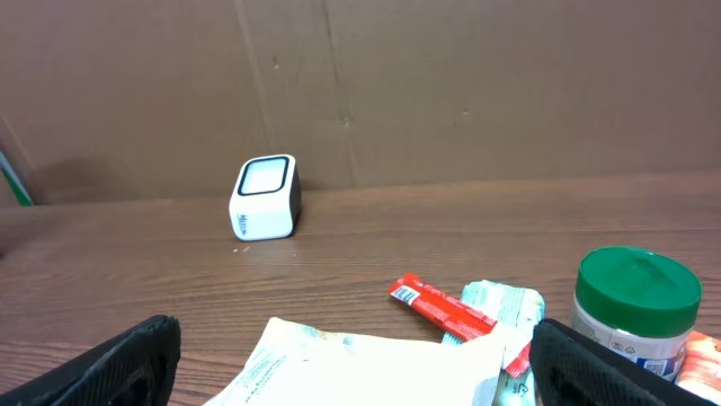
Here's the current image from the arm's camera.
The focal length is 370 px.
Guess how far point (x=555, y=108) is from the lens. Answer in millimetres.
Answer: Depth: 538 mm.
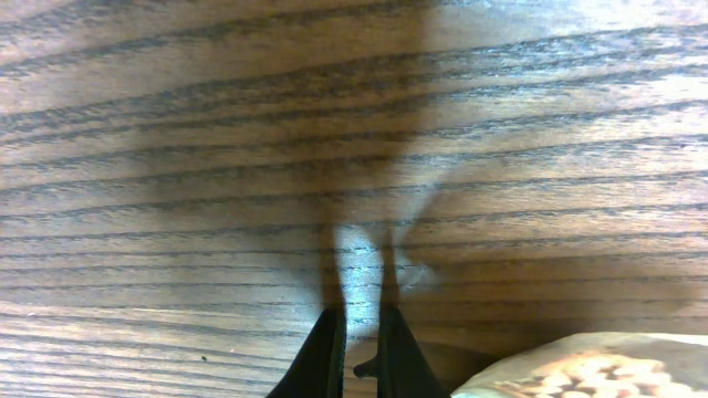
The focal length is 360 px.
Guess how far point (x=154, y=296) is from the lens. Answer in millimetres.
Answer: Depth: 99 mm.
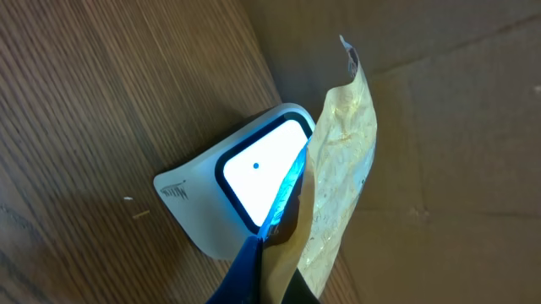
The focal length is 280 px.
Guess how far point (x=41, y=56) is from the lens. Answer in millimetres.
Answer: Depth: 191 mm.
